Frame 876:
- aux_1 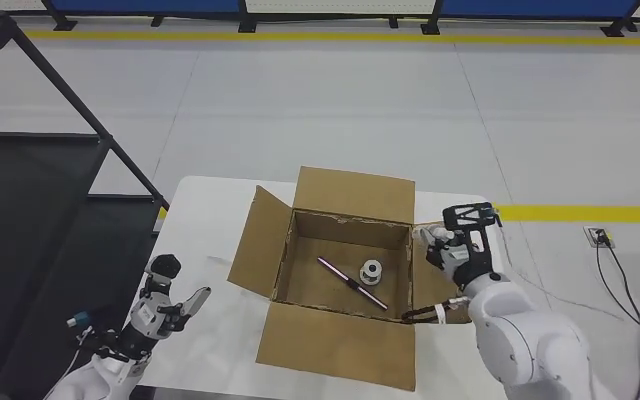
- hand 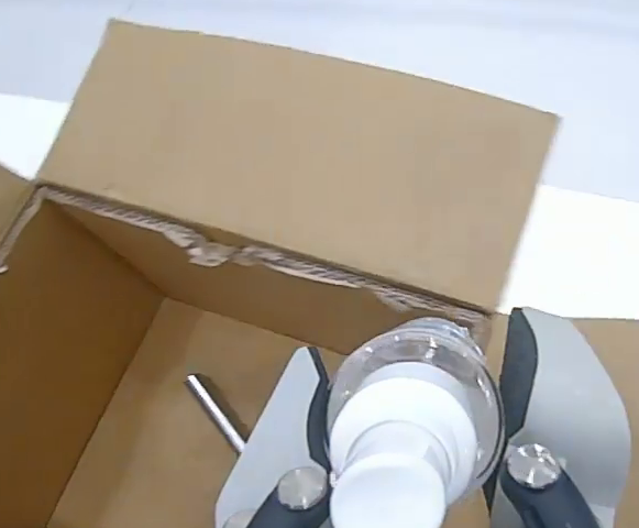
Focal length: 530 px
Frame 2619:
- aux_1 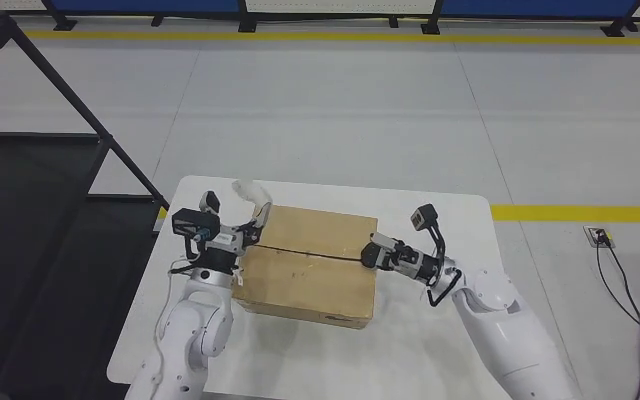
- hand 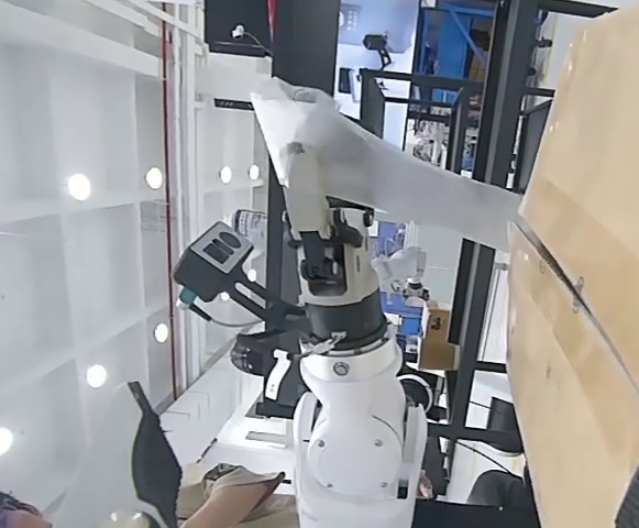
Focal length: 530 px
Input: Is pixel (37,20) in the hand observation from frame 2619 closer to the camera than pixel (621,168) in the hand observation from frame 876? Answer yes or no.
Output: No.
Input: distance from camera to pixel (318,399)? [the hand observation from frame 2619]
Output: 0.433 metres.
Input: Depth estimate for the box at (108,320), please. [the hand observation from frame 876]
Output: 0.462 metres.
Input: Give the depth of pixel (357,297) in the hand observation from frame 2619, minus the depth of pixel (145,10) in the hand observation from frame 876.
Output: -1.387 metres.
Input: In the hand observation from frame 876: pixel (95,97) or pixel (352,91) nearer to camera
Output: Pixel (352,91).
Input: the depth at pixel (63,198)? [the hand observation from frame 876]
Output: 0.383 metres.
